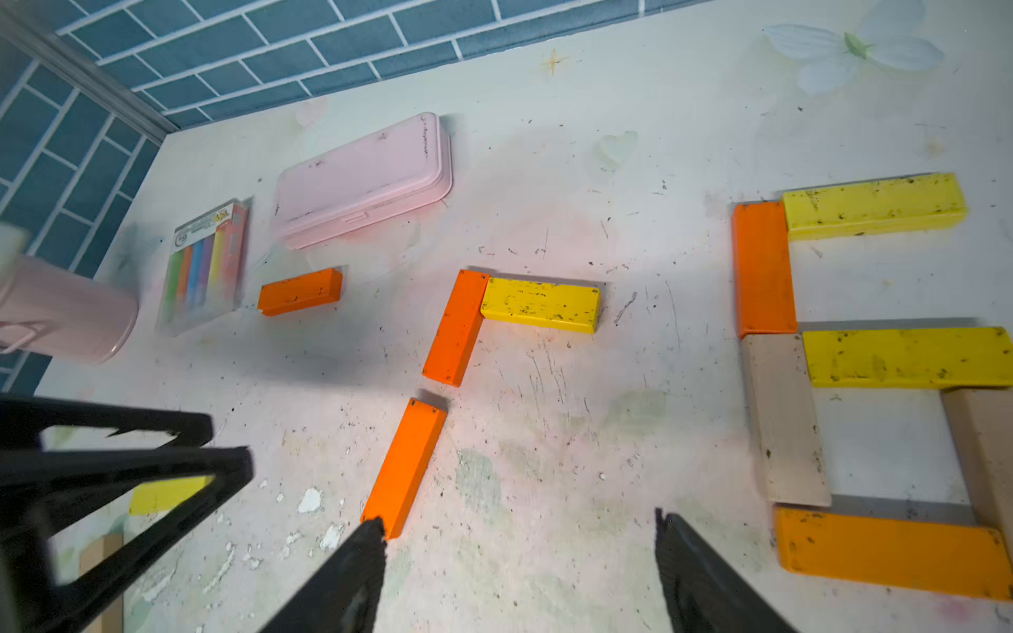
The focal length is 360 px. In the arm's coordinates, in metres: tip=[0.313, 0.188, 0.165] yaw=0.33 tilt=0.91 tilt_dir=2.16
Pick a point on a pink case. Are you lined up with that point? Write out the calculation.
Pink case: pixel (362, 181)
Going straight down, the gripper lands at: (587, 508)
Offset right in the picture ≈ -0.196 m
Offset up in the picture ≈ 0.272 m
Picture right, in the arm's axes = (cos(yaw), sin(yaw)) = (cos(0.33), sin(0.33)) = (0.946, 0.324)
Picture up, in the arm's axes = (-sin(yaw), cos(yaw)) = (-0.324, 0.946)
Move = offset right × picture right + offset up × picture up = -0.196 × (0.946, 0.324) + 0.272 × (-0.324, 0.946) = (-0.274, 0.194) m
New position = tip + move = (0.313, 0.188) + (-0.274, 0.194) = (0.039, 0.382) m
Length of the move = √((-0.274)² + 0.194²) = 0.336 m
Lined up (within 0.02 m)? 0.336 ≥ 0.02, so no
